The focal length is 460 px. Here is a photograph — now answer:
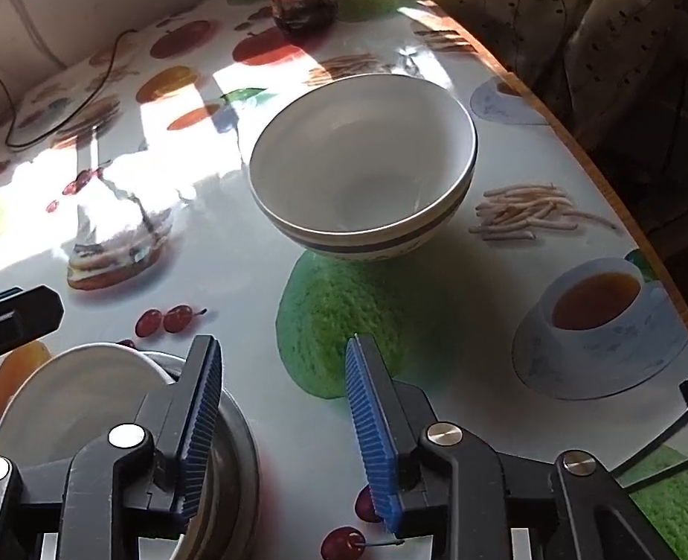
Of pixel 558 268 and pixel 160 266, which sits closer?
pixel 558 268

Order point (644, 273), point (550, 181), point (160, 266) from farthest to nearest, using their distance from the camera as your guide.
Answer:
point (160, 266), point (550, 181), point (644, 273)

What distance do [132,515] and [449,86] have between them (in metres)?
0.32

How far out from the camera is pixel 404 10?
38.0 centimetres

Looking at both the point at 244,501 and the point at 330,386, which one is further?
the point at 330,386

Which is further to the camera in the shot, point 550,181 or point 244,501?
point 550,181

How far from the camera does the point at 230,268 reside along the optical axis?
266 mm

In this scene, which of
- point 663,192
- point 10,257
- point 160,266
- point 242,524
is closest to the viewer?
point 242,524

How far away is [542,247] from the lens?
223mm

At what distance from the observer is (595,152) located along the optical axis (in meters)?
0.57

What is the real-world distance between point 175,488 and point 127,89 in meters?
0.49

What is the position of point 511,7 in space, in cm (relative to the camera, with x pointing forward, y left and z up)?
(42.8, -20.1, 29.6)

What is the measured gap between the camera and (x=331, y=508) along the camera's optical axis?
183 mm

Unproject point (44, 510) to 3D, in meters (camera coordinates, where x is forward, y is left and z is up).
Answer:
(0.058, 0.048, -0.041)

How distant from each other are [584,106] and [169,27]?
21.04 inches

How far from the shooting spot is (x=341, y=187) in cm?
24.8

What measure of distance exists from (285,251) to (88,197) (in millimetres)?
203

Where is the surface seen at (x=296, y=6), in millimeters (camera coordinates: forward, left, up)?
(374, 38, 255)

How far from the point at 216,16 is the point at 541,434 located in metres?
0.55

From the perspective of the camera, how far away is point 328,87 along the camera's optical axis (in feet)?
0.78

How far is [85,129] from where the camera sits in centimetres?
41.0

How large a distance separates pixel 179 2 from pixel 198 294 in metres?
0.51

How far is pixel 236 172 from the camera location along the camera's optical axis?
0.31 m
